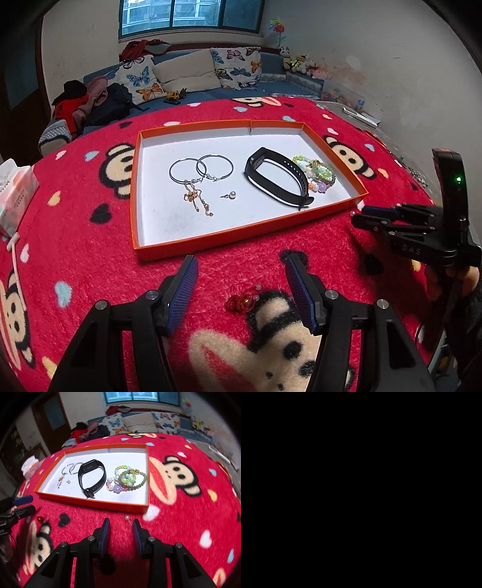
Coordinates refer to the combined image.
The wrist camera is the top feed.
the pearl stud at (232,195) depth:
21.6 centimeters
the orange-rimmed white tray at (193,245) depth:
15.8 centimeters
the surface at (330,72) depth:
152.4 centimeters
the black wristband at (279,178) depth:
25.3 centimeters
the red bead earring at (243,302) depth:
13.8 centimeters
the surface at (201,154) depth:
25.7 centimeters
